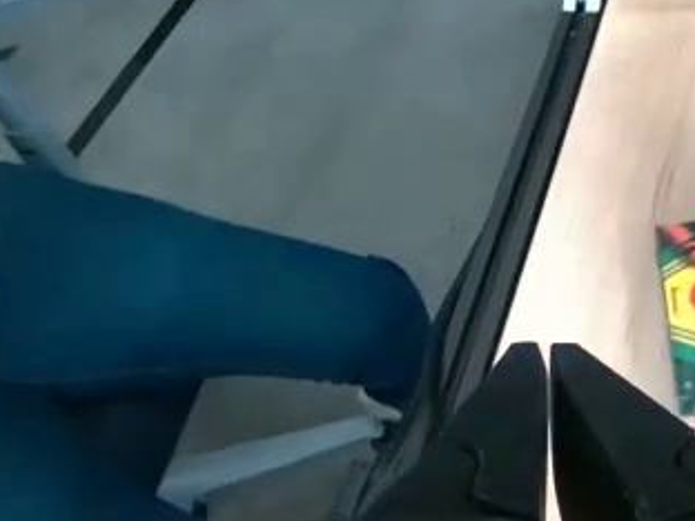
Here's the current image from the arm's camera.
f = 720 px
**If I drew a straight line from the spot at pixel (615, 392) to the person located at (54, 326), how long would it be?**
~64.9 centimeters

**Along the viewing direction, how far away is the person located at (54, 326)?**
~66.8 centimeters

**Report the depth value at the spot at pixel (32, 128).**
~91.9 centimeters

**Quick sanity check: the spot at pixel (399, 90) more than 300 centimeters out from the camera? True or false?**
false

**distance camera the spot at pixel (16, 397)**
~65.7 centimeters

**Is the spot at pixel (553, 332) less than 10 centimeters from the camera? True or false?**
false

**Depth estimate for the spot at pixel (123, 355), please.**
~67.5 centimeters

